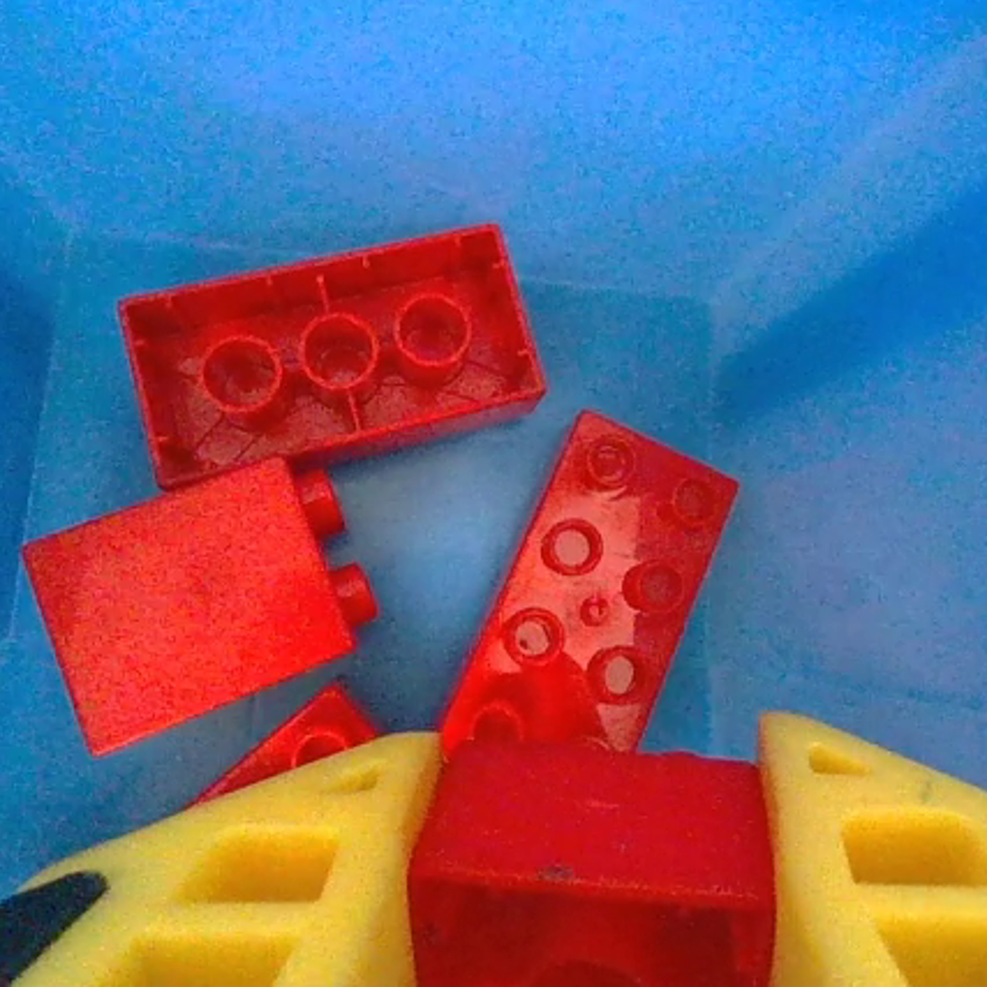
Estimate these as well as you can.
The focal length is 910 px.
Would the blue bin located at (x=858, y=167) be left of centre in a horizontally flipped copy of this image? Yes
Suppose the image is rotated so its right edge becomes the top edge. Would the red plastic brick located at (x=391, y=345) be above or below the red lego located at (x=585, y=622)? Below
If rows were numbered upward starting from the bottom edge, which of the red lego located at (x=585, y=622) or the red plastic brick located at (x=391, y=345) would be in a lower-numbered row? The red lego
If the red lego located at (x=585, y=622) drifted to the right in the image and the red plastic brick located at (x=391, y=345) didn't move, would the two get closer horizontally? No
